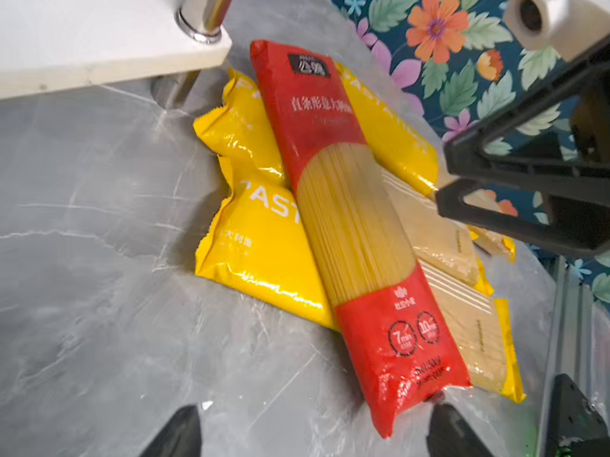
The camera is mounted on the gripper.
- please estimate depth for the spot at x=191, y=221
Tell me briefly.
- Maybe 10.5 in.
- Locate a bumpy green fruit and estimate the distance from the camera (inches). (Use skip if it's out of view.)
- skip
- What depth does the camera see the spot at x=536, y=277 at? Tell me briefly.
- 20.0 in or so.
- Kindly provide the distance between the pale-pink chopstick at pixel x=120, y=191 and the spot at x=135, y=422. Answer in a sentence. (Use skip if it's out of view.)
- skip
